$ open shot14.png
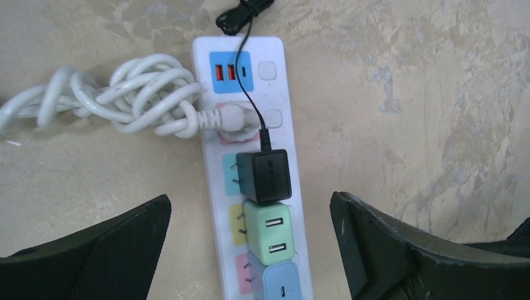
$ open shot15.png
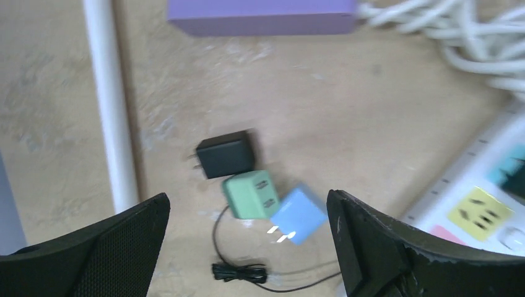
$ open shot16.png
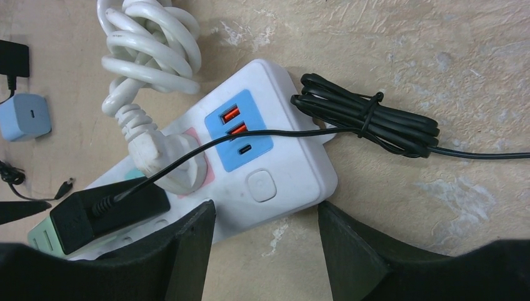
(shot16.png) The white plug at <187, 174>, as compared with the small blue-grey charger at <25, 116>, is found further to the right in the image.
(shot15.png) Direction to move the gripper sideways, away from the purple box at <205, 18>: right.
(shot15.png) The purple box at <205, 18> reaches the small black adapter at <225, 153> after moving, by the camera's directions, 0.5 inches right, 4.5 inches down and 1.1 inches forward.
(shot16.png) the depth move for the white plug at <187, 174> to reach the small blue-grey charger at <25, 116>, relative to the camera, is farther
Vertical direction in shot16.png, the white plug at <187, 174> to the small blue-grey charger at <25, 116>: up.
